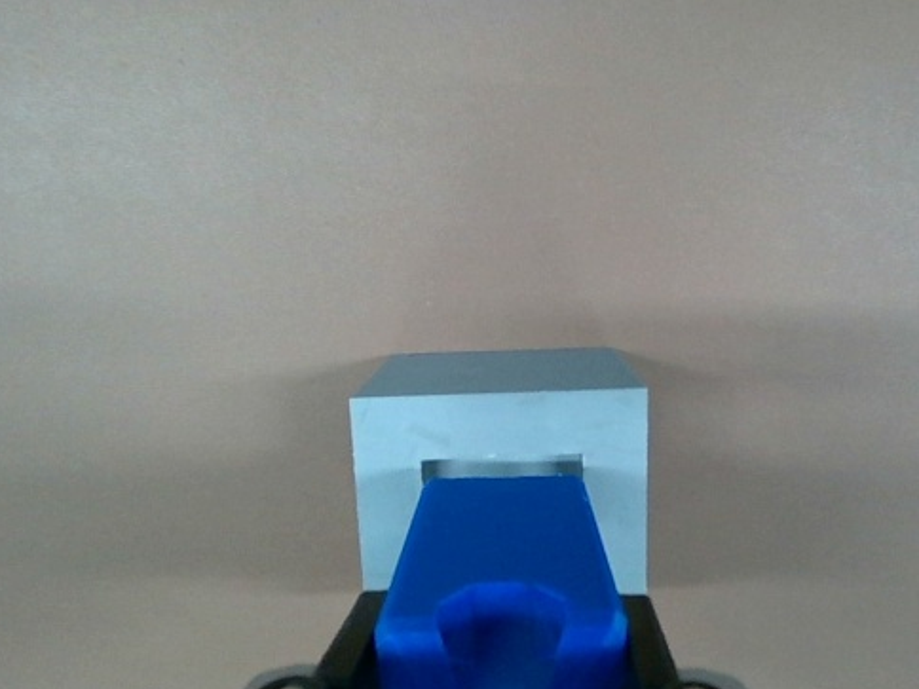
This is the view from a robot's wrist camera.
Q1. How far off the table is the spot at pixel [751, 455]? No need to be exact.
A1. Its height is 0 centimeters.

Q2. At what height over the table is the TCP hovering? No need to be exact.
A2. The tips are 15 centimeters up.

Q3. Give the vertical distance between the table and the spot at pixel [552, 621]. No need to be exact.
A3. Its height is 17 centimeters.

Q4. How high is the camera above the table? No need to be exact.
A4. It's 29 centimeters up.

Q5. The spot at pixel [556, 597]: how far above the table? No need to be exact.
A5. It's 16 centimeters up.

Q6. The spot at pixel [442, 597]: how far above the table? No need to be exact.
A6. It's 16 centimeters up.

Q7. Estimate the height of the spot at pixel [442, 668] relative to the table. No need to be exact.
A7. It's 18 centimeters up.

